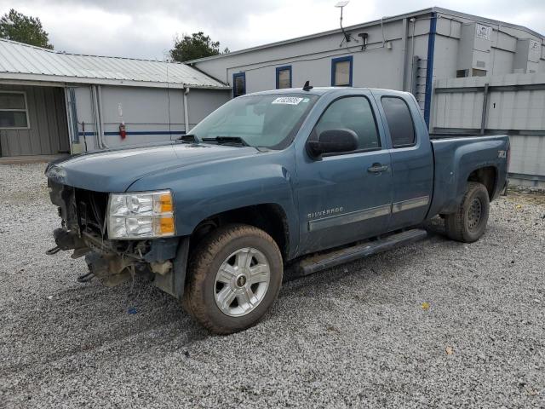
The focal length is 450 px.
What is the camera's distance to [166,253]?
300 centimetres

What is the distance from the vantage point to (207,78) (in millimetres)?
20531

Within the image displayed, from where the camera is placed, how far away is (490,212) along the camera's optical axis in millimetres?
7855

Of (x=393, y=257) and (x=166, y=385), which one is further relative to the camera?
(x=393, y=257)

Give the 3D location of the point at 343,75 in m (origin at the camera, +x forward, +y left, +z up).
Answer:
(14.99, -2.37, 4.31)

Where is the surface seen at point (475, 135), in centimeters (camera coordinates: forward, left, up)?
(590, -267, 90)

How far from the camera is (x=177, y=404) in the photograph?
2609 mm

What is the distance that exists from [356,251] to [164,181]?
2080mm

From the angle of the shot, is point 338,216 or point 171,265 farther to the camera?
point 338,216

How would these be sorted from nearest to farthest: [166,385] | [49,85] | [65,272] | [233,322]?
[166,385] < [233,322] < [65,272] < [49,85]

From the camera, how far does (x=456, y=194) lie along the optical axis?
5355 millimetres

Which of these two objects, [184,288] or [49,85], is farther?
[49,85]

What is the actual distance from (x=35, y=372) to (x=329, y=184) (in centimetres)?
255

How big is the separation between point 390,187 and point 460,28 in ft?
33.9

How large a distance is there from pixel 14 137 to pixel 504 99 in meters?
15.8

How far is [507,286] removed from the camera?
14.5ft

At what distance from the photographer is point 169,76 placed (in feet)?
63.1

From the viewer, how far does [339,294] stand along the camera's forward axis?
4.18m

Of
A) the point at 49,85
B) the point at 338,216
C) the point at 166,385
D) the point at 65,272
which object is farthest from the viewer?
the point at 49,85

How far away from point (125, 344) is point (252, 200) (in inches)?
55.0

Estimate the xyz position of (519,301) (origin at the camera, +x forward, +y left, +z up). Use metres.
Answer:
(4.09, -2.25, -0.88)

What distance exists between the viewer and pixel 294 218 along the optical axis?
362 cm

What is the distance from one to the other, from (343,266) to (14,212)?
6.08 metres
